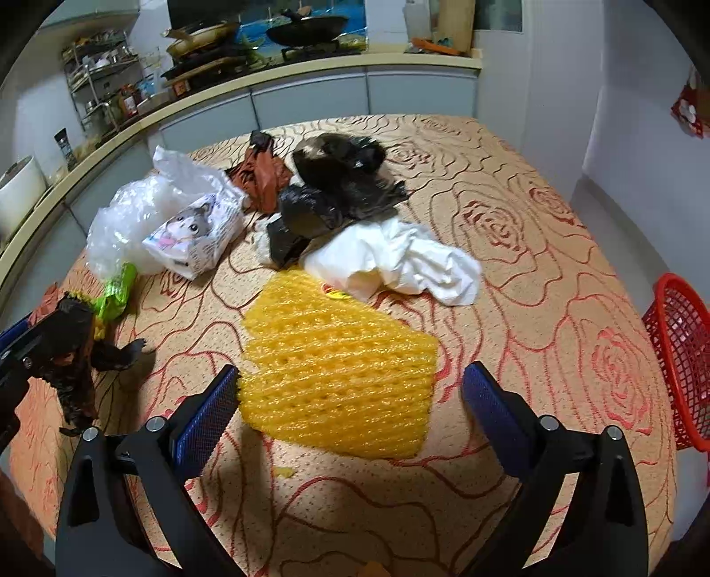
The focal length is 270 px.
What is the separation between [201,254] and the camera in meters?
0.170

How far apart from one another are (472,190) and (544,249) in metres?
0.089

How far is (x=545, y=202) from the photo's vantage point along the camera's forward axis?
208 mm

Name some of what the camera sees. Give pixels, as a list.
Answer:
- yellow net (337, 372)
- red basket (679, 355)

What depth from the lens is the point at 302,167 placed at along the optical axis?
0.417 feet

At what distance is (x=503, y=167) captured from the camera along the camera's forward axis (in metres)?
0.252

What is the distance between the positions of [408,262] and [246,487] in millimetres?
138

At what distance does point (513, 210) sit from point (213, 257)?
248 millimetres

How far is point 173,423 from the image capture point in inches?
2.56

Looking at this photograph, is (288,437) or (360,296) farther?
(360,296)

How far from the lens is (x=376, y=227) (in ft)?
0.442

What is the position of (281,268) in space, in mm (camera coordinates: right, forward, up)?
(-42, 158, 14)

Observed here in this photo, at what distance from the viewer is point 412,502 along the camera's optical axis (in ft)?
0.289

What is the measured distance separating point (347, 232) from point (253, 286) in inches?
3.00

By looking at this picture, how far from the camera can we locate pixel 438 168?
0.251m

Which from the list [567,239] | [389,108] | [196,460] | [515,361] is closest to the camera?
[196,460]

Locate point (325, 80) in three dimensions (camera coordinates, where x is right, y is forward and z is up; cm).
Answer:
(-8.3, 64.2, 63.8)

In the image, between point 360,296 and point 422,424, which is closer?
point 422,424
